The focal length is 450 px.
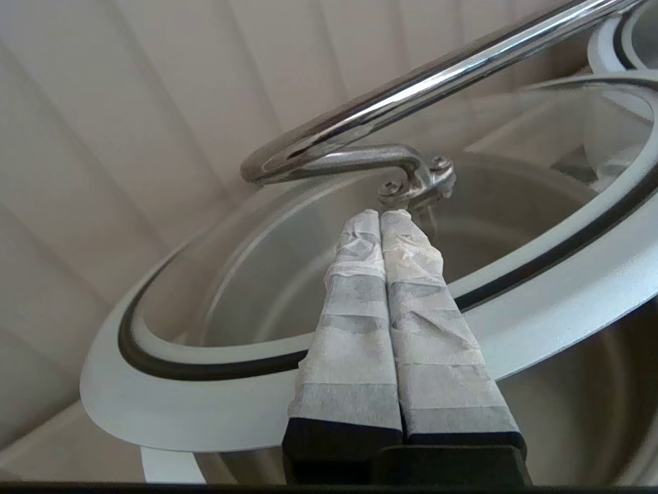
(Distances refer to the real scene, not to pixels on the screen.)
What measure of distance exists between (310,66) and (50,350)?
0.36 m

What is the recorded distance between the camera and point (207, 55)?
34.5cm

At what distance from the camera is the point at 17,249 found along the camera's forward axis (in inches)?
14.05

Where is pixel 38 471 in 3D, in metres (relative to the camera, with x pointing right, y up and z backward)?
(-0.280, -0.216, -0.430)

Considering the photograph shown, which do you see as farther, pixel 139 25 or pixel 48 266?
pixel 48 266

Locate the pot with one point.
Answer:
(622,397)

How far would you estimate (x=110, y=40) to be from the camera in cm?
31.0

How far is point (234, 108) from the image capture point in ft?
1.25

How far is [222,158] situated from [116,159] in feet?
0.28

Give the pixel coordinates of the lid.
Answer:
[588, 268]

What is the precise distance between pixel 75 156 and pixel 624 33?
46.4 centimetres

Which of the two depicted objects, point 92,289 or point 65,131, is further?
point 92,289

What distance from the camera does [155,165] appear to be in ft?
1.23

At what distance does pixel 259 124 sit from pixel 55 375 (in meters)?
0.32

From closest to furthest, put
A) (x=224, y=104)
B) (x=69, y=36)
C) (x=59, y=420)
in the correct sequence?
(x=69, y=36) → (x=224, y=104) → (x=59, y=420)

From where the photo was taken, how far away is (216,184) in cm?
41.6

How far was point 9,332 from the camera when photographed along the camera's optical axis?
1.289 ft

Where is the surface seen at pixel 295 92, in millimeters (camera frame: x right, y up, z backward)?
(-30, 138, -400)

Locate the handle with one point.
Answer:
(423, 83)

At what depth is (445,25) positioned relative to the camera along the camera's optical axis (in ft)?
1.41
